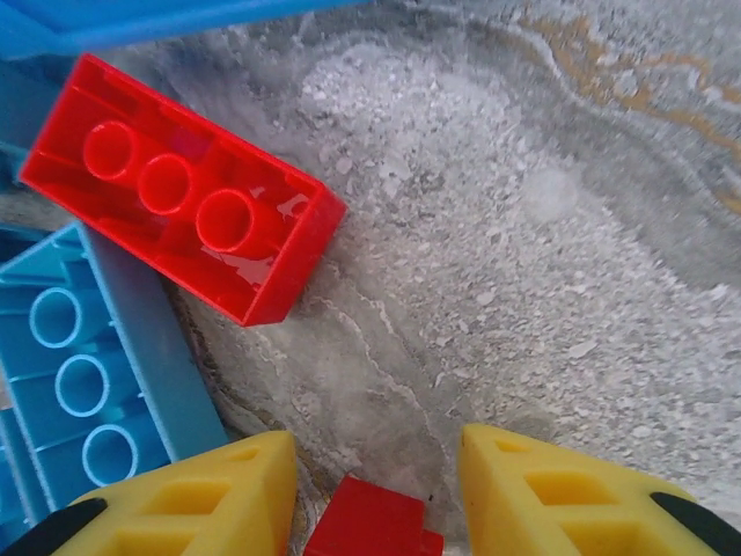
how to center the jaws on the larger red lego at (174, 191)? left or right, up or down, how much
Left 43 millimetres, up 48 millimetres.

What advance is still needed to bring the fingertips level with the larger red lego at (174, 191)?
Around 25 millimetres.

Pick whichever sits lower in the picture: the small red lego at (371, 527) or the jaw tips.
The small red lego at (371, 527).

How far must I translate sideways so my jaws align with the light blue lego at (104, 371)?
Left 57 millimetres.

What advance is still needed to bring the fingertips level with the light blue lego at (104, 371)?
Around 7 millimetres.

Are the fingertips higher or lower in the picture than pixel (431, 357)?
Lower.

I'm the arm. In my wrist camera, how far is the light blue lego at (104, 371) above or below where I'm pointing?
Up 15 millimetres.

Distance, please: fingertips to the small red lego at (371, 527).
Around 15 millimetres.

